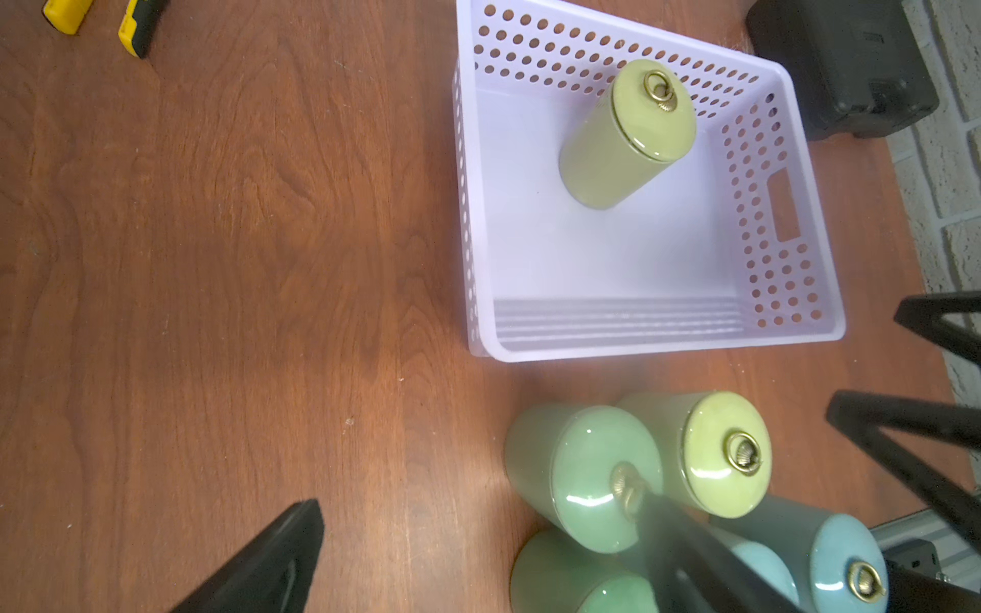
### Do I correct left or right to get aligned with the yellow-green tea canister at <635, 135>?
Right

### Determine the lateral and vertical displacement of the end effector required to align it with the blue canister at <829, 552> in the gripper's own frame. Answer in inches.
Right: 9.8 inches, then down: 6.6 inches

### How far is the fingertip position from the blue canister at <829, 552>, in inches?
12.3 inches

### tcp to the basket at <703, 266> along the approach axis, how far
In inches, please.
11.3 inches

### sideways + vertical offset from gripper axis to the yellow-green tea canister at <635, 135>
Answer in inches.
Right: 4.5 inches, then up: 3.3 inches

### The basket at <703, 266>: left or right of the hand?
Right

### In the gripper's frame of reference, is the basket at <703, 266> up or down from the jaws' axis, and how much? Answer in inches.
Down: 1.5 inches

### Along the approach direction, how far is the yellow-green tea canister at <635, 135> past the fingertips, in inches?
8.9 inches

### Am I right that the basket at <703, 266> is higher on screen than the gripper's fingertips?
Yes

